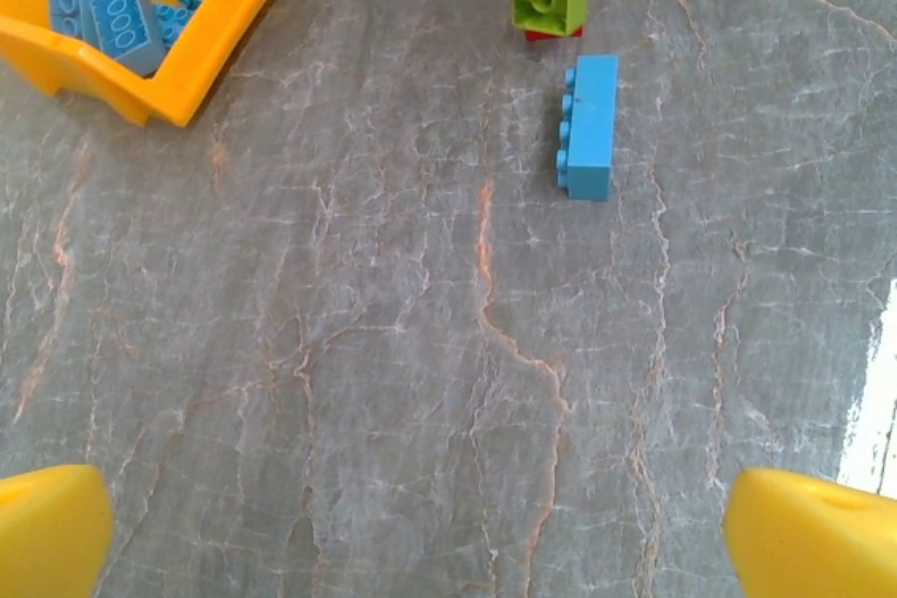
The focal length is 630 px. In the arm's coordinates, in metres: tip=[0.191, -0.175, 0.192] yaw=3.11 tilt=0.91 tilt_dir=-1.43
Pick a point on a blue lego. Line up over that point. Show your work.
Blue lego: pixel (588, 126)
Going straight down, the gripper lands at: (516, 535)
Error right in the image ≈ 0.050 m
Error up in the image ≈ 0.174 m
Image right, in the arm's axes = (cos(yaw), sin(yaw)) = (cos(3.11), sin(3.11)) = (-1.000, 0.032)
Image up, in the arm's axes = (-sin(yaw), cos(yaw)) = (-0.032, -1.000)
Move = error right * image right + error up * image up = 0.050 * (-1.000, 0.032) + 0.174 * (-0.032, -1.000) = (-0.056, -0.172) m
New position = tip + move = (0.191, -0.175) + (-0.056, -0.172) = (0.135, -0.347) m
Length of the move = sqrt((-0.056)^2 + (-0.172)^2) = 0.181 m
Already lined up (within 0.02 m)? 0.181 >= 0.02, so no
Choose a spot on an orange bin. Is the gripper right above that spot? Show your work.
Orange bin: pixel (84, 65)
Going straight down, the gripper lands at: (516, 535)
Error right in the image ≈ -0.210 m
Error up in the image ≈ 0.234 m
Image right, in the arm's axes = (cos(yaw), sin(yaw)) = (cos(3.11), sin(3.11)) = (-1.000, 0.032)
Image up, in the arm's axes = (-sin(yaw), cos(yaw)) = (-0.032, -1.000)
Move = error right * image right + error up * image up = -0.210 * (-1.000, 0.032) + 0.234 * (-0.032, -1.000) = (0.203, -0.241) m
New position = tip + move = (0.191, -0.175) + (0.203, -0.241) = (0.394, -0.416) m
Length of the move = sqrt(0.203^2 + (-0.241)^2) = 0.315 m
Lined up (within 0.02 m)? 0.315 >= 0.02, so no
